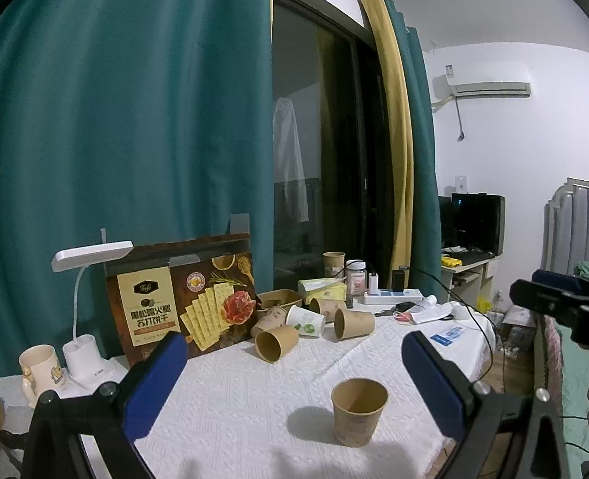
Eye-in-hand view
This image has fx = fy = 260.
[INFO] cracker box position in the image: 180,304
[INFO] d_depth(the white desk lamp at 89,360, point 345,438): 9.9 centimeters
